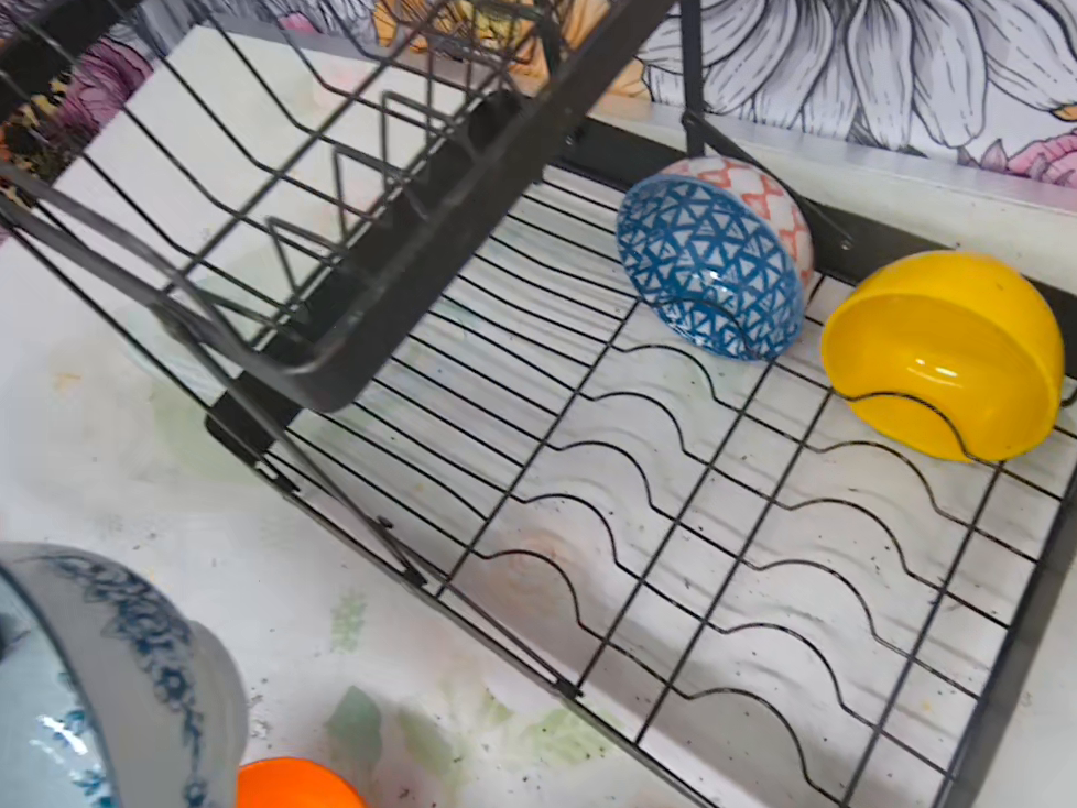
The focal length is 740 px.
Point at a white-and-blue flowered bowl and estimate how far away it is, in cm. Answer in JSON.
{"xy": [65, 776], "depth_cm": 22.9}
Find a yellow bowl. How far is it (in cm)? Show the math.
Position in the image: (946, 331)
Opposite edges: (822, 334), (1062, 373)
Span in the image = sqrt((1062 - 822)^2 + (373 - 334)^2) = 243 px
Actual span ≈ 10.7 cm
Depth = focal length * actual span / span in the image = 740 * 10.7 / 243 = 32.6 cm
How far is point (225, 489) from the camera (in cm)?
47.1
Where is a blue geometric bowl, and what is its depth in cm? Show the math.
Position in the image: (704, 258)
Opposite edges: (629, 192), (791, 343)
Span in the image = sqrt((791 - 629)^2 + (343 - 192)^2) = 221 px
Actual span ≈ 11.4 cm
Depth = focal length * actual span / span in the image = 740 * 11.4 / 221 = 38.2 cm
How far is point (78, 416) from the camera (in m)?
0.516
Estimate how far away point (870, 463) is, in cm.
39.0
